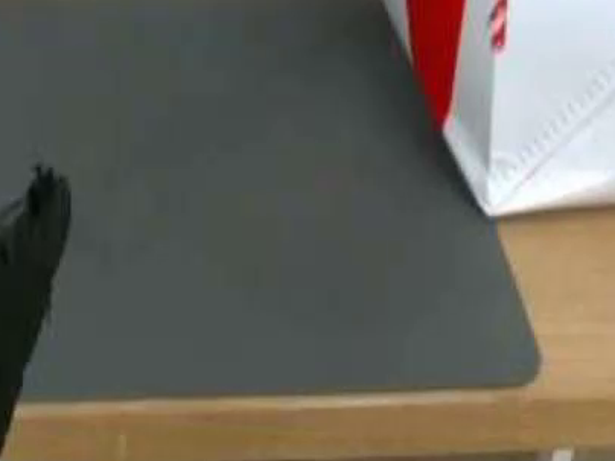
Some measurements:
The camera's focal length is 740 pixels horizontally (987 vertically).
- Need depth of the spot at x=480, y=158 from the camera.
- about 37.8 cm
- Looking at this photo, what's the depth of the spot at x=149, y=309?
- about 34.6 cm
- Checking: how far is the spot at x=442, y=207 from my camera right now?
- about 40.1 cm
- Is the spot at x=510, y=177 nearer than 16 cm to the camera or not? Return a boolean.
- false
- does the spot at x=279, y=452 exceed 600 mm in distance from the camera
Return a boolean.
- false
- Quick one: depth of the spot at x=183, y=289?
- about 35.6 cm
